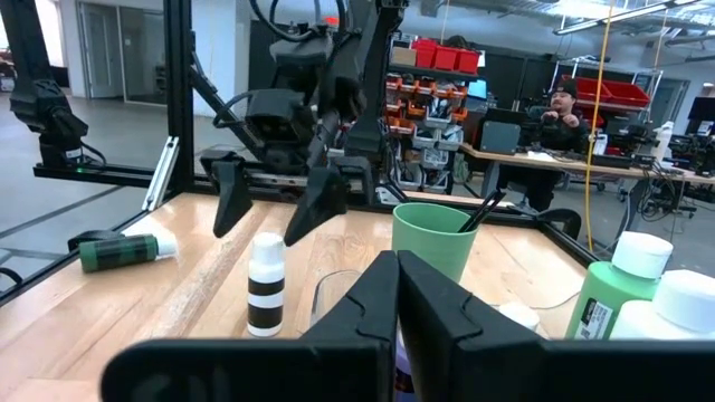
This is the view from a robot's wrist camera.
Viewed from the camera, which direction does the black-banded paint bottle at column 105, row 255 move if it trades places with the green paint bottle at column 621, row 280: left or right? Answer: right
Swinging the camera left or right would put the black-banded paint bottle at column 105, row 255 closer to the centre of view. Which is it? Answer: left
If pixel size alone were used to judge real size, would that method underestimate or overestimate the black-banded paint bottle at column 105, row 255 relative to the green paint bottle at column 621, row 280? Answer: underestimate
Flicking between left and right images of a stereo camera here, which would appear to jump more: the green paint bottle at column 621, row 280 or the black-banded paint bottle at column 105, row 255? Answer: the green paint bottle
To spot the green paint bottle at column 621, row 280 near the beginning of an edge-to-edge sweep of the photo, should the sweep begin at the right or left edge? Answer: right
